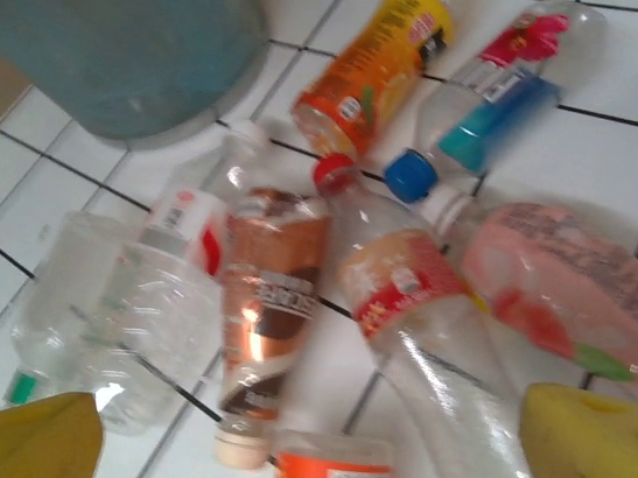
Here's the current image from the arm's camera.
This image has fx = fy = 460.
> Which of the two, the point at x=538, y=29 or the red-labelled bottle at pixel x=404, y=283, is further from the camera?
The point at x=538, y=29.
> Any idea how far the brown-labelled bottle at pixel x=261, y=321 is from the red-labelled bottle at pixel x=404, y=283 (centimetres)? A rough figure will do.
Around 8 cm.
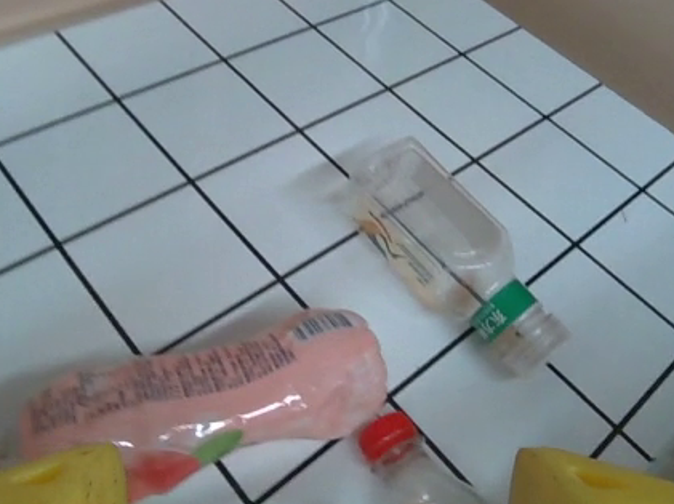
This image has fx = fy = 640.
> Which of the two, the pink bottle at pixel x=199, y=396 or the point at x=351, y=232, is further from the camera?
The point at x=351, y=232.
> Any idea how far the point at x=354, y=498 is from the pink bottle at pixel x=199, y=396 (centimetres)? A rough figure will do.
Around 11 cm.
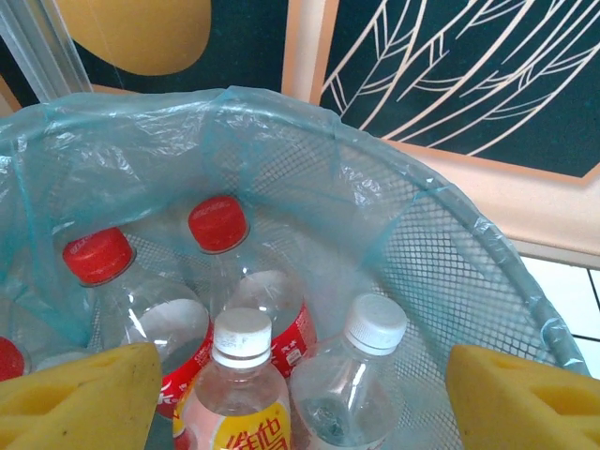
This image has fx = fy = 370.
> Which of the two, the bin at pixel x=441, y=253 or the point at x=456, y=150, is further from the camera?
The point at x=456, y=150.
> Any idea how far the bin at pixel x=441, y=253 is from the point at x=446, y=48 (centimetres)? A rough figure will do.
Around 24 cm.
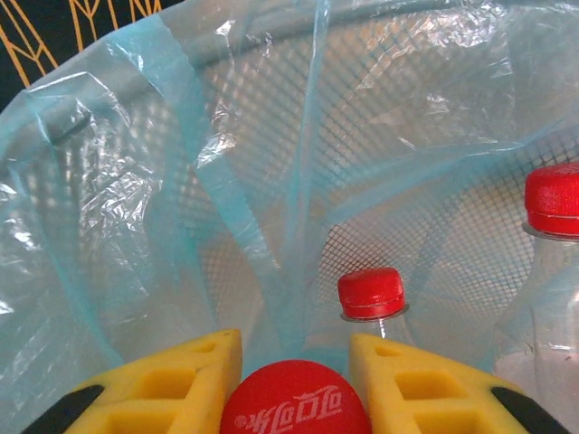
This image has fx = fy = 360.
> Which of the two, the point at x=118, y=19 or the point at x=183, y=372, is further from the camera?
The point at x=118, y=19.
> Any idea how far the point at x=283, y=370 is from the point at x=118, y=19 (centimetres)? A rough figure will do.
Around 23 cm.
